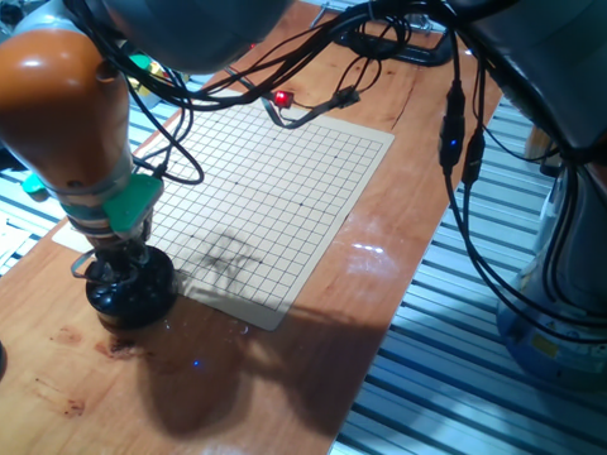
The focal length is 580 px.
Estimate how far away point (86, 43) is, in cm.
54.7
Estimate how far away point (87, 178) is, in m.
0.60
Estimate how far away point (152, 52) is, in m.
0.47
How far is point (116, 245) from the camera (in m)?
0.76
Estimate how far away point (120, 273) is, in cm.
83.8
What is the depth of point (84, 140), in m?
0.54
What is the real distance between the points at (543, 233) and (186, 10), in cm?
49.3
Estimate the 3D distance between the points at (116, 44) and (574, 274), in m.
0.57
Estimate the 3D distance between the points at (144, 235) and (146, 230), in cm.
1.0
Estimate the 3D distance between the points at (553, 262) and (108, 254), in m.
0.57
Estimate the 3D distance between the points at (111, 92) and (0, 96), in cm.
9.4
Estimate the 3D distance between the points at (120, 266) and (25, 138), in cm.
34.7
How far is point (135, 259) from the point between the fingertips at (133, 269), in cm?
1.6
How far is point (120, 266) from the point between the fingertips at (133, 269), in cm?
5.4
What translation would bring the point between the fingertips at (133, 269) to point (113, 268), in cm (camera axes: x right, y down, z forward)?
-1.0, -0.6, -5.9
